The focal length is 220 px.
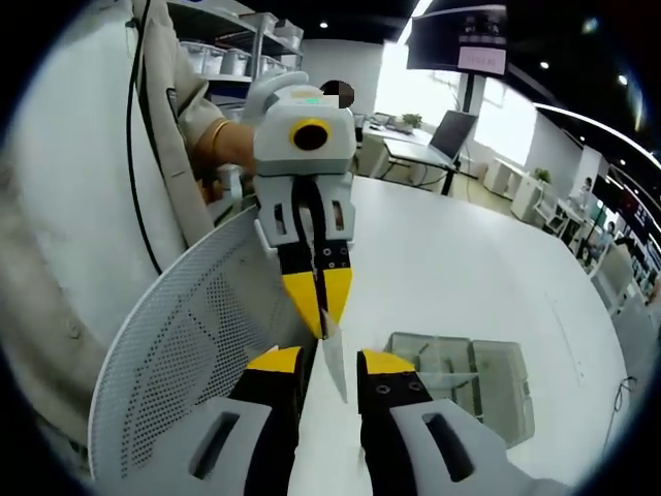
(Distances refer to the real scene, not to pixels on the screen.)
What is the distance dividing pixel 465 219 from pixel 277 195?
0.641 meters

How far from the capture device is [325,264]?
0.150 metres

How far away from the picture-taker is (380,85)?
11.385ft

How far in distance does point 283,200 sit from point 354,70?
4.903 meters

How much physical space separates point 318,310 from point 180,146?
235mm

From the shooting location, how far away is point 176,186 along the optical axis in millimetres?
190

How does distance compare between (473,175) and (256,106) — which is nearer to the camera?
(256,106)

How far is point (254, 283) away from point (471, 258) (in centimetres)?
46.2

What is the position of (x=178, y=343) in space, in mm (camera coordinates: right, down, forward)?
(-122, 73, 132)

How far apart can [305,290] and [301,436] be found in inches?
6.72

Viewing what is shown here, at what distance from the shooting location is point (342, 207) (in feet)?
0.549

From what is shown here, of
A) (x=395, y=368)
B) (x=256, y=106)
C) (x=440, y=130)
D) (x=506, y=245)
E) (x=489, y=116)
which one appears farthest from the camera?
(x=489, y=116)

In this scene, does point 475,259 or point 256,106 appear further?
point 475,259

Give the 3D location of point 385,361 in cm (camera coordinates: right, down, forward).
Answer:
(2.5, 5.0, 9.0)

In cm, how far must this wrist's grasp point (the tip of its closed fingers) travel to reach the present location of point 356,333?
16.4

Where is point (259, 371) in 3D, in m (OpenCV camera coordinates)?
(-0.030, 0.049, 0.078)

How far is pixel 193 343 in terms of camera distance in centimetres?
14.8

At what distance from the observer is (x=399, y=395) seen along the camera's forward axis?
6.5 centimetres

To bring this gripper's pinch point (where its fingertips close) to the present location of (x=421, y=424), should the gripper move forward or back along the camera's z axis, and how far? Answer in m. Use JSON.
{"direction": "back", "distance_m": 0.080}

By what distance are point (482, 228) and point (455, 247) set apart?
215 millimetres

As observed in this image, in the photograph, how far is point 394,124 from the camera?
2.641 m

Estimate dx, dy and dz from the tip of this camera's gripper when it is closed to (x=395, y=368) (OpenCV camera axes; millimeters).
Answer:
(24, -11, -42)

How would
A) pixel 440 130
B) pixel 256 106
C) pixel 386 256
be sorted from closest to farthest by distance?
1. pixel 256 106
2. pixel 386 256
3. pixel 440 130

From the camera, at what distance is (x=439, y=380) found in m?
0.196

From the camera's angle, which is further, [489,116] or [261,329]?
[489,116]

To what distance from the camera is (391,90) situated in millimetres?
3487

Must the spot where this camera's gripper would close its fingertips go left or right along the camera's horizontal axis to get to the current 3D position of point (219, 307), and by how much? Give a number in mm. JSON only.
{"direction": "left", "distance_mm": 110}
